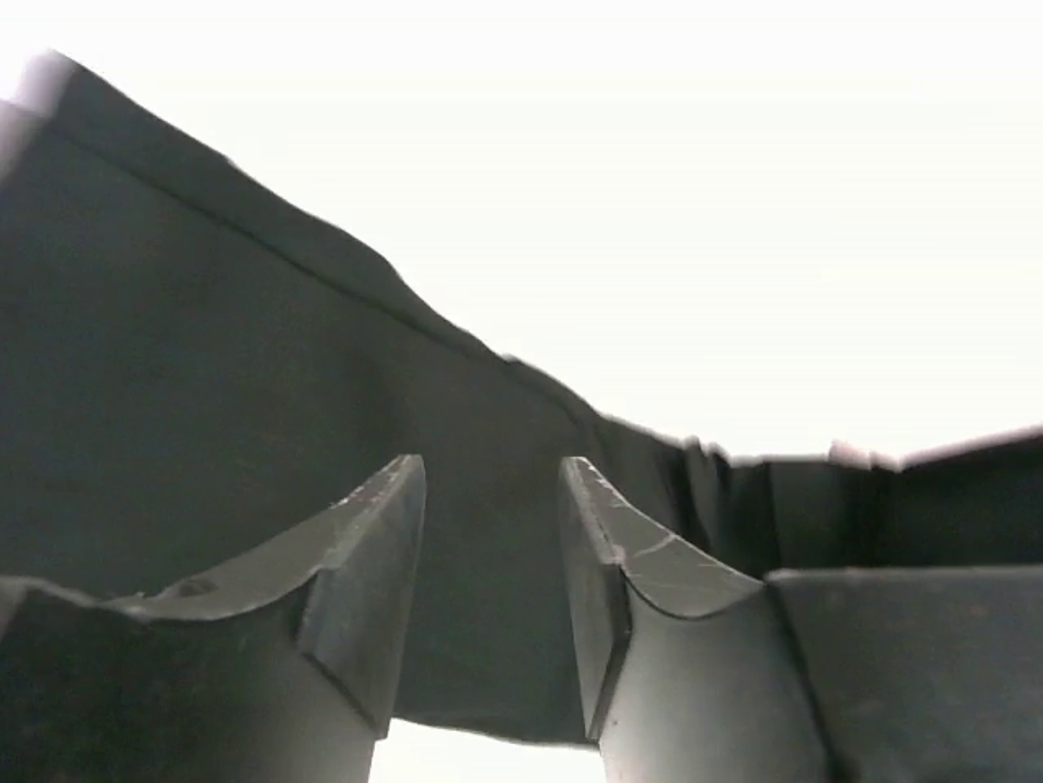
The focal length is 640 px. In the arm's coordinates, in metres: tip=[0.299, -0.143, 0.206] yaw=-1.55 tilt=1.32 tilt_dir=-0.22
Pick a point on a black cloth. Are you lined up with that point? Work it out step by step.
Black cloth: at (215, 359)
Where the gripper would land if lowered straight down: (249, 536)
Error right in the image ≈ -0.021 m
Error up in the image ≈ 0.074 m
Image right, in the arm's axes = (cos(yaw), sin(yaw)) = (cos(-1.55), sin(-1.55)) = (0.021, -1.000)
Image up, in the arm's axes = (-sin(yaw), cos(yaw)) = (1.000, 0.021)
Move = error right × image right + error up × image up = -0.021 × (0.021, -1.000) + 0.074 × (1.000, 0.021) = (0.074, 0.023) m
Goal = tip + move = (0.299, -0.143) + (0.074, 0.023) = (0.373, -0.120) m
Distance to move = √(0.074² + 0.023²) = 0.077 m
Lined up (within 0.02 m)? 0.077 ≥ 0.02, so no
